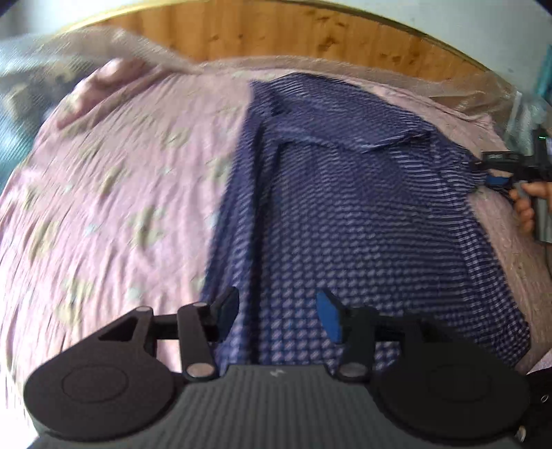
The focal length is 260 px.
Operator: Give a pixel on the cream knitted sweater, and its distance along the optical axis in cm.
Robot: Not in the image
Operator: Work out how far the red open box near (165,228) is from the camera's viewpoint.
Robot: Red open box not visible
